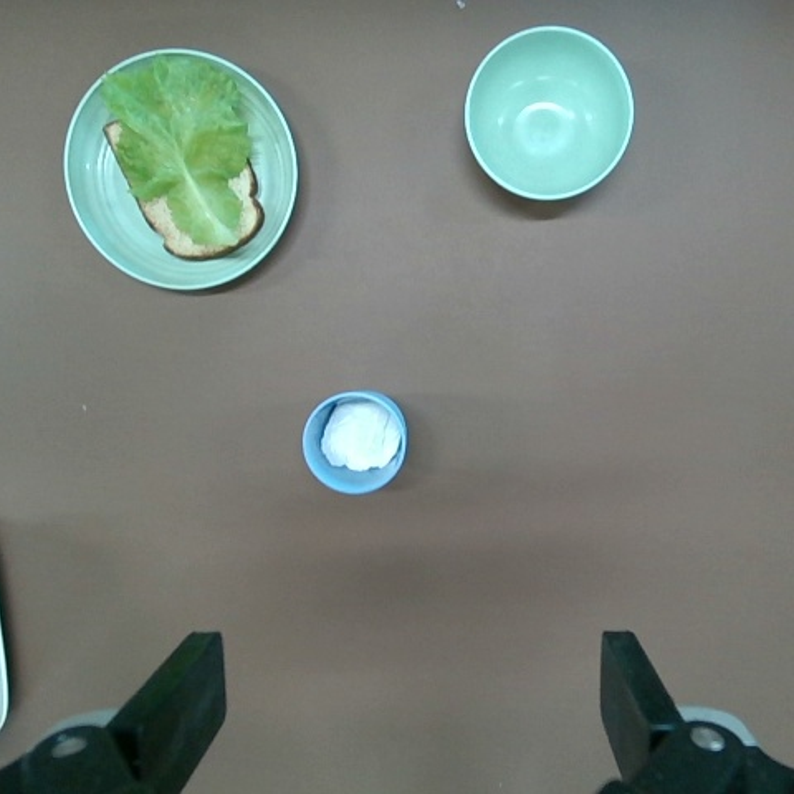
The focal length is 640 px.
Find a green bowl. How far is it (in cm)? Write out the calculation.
Position in the image: (551, 100)
Endpoints: (465, 113), (632, 113)
Size in the image = 632 - 465 = 167 px
True size ~ 13.5 cm
Depth = focal length * true size / size in the image = 640 * 13.5 / 167 = 51.7 cm
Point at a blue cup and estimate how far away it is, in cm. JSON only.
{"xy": [338, 478], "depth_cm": 54.2}
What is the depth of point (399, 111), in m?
0.564
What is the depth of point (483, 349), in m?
0.587
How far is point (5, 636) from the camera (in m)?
0.618
